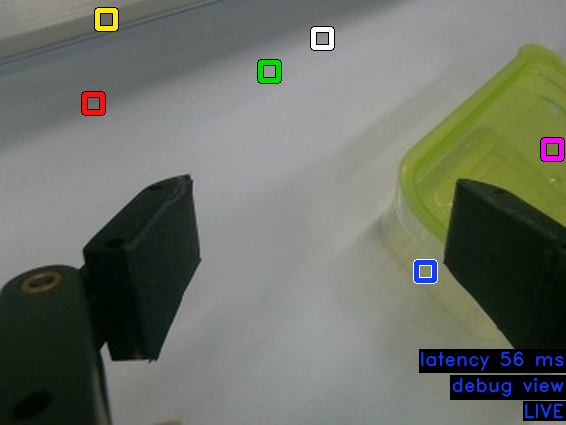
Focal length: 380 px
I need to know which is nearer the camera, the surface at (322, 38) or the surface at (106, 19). the surface at (106, 19)
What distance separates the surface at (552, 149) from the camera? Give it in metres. 0.222 m
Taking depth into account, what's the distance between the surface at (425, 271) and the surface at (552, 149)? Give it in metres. 0.117 m
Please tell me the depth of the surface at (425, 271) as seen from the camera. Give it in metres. 0.188 m
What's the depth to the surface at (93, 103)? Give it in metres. 0.186 m
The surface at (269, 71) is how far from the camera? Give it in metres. 0.221 m
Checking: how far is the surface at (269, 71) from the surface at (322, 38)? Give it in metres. 0.050 m
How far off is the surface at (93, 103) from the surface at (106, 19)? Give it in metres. 0.049 m
